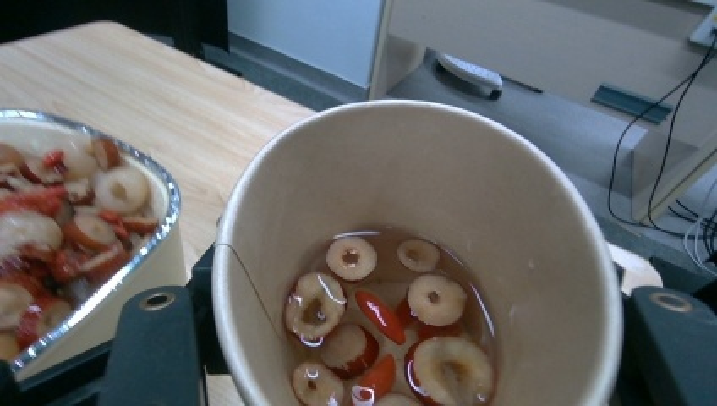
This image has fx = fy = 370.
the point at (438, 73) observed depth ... 1.96 m.
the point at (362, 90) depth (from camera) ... 1.61 m.
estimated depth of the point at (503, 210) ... 0.10 m.
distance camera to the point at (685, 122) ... 1.10 m.
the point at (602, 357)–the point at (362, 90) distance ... 1.64 m.
